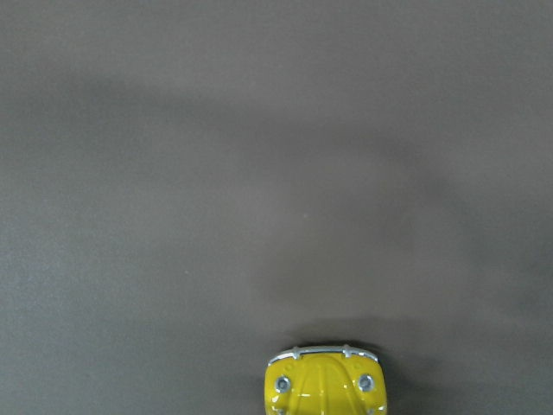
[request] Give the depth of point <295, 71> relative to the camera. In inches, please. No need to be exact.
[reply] 5 inches
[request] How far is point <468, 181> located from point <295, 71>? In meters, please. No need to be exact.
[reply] 0.07 meters
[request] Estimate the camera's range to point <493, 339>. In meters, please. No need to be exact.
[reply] 0.16 meters
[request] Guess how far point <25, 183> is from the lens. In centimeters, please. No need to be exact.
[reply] 14 centimeters
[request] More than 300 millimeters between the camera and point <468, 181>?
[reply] nope
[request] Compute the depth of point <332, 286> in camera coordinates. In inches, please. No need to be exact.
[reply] 6 inches
